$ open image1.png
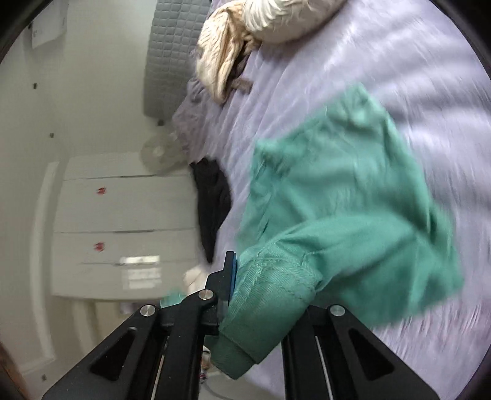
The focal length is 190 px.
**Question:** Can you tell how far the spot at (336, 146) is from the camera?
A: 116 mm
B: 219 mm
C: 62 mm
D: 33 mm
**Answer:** B: 219 mm

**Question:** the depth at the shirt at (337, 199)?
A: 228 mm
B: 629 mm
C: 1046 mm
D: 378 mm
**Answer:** A: 228 mm

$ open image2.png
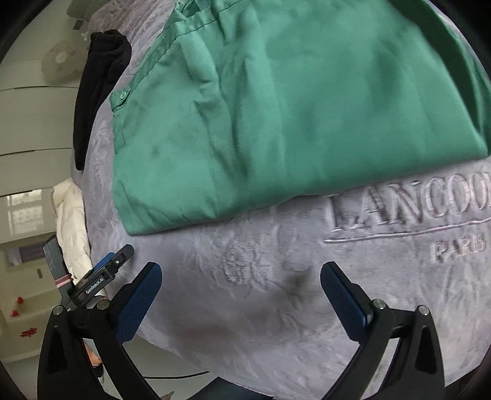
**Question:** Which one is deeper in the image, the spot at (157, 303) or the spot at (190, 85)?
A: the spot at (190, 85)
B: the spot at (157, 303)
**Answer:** B: the spot at (157, 303)

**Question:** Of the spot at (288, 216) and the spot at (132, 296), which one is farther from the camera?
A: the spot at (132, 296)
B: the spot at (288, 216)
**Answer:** B: the spot at (288, 216)

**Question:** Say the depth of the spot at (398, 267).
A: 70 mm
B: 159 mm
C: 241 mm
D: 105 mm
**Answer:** D: 105 mm

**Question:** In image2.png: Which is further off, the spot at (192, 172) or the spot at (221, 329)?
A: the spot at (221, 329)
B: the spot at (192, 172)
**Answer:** A: the spot at (221, 329)

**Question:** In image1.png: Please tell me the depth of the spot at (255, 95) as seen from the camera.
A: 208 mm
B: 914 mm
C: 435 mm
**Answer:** C: 435 mm

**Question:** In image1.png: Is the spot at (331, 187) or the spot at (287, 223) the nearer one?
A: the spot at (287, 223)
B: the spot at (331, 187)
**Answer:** B: the spot at (331, 187)

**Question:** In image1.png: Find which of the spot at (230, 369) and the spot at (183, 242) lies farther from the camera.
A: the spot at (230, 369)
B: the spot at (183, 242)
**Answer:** B: the spot at (183, 242)

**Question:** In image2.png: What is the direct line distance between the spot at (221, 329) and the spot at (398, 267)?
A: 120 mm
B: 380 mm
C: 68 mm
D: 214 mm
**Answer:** D: 214 mm

